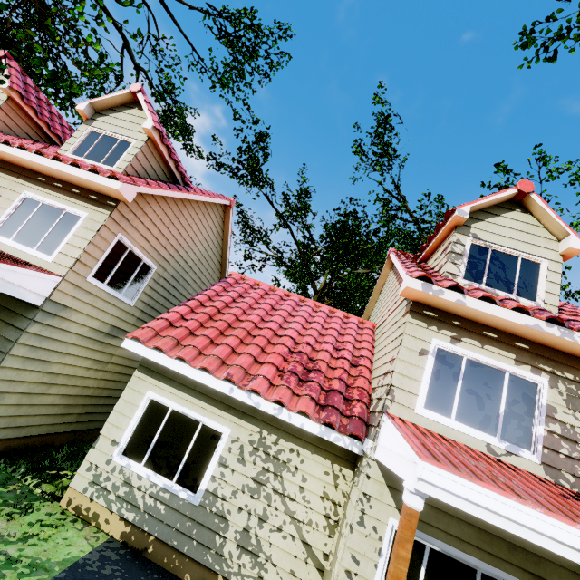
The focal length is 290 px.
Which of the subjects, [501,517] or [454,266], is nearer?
[501,517]

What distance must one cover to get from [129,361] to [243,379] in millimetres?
5653

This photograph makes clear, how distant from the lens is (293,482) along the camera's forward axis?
216 inches

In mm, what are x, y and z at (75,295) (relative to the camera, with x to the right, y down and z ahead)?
(-4994, 137, 6758)

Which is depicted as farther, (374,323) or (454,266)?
(374,323)

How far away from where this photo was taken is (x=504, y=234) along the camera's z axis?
6156 millimetres

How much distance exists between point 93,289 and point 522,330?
30.3ft

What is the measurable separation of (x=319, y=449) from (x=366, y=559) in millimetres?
1711

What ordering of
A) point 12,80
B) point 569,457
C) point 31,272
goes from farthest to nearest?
point 12,80 > point 31,272 > point 569,457

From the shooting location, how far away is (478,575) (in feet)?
13.8

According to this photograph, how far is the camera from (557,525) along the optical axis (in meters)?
2.75

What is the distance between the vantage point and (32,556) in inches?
169

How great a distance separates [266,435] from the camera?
5.79 meters

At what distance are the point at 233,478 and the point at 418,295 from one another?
4.95 m

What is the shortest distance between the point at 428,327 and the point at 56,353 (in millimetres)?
8260

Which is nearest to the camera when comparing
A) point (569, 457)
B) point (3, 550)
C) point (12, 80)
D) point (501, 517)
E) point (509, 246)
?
point (501, 517)

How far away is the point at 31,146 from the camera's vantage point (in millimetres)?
7266

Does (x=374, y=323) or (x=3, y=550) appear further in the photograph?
(x=374, y=323)

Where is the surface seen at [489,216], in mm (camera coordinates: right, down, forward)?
(4374, -1617, 6348)

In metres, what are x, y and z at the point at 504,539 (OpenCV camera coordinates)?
(3.19, 3.72, 4.32)

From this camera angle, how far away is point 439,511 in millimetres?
4480

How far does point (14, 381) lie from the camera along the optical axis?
608 cm

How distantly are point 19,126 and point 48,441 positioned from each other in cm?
950
